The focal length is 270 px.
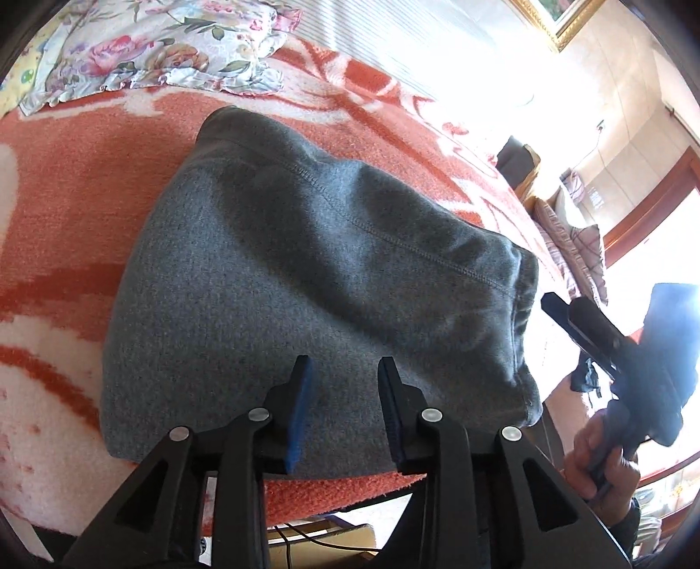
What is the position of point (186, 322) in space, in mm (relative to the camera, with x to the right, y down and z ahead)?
(-78, 13, 117)

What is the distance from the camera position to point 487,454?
0.204ft

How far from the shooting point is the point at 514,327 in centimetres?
19.2

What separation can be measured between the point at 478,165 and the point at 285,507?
787mm

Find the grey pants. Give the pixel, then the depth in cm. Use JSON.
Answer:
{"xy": [306, 271], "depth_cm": 15.6}

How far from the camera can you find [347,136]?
34.5 centimetres

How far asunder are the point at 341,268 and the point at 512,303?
152 mm

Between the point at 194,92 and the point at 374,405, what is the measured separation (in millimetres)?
398

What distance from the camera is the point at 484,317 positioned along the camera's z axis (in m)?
0.182

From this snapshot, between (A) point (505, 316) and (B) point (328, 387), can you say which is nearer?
(B) point (328, 387)

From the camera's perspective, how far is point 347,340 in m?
0.154

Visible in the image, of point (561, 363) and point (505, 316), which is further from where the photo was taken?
point (561, 363)

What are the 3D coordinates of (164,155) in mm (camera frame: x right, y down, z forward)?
(-174, -134, 192)

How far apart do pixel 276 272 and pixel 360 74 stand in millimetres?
578

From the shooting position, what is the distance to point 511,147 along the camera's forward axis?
0.993 m

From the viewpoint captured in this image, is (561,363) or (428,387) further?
(561,363)

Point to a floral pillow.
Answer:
(153, 48)

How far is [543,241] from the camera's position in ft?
2.024

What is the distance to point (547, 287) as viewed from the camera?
45.8cm
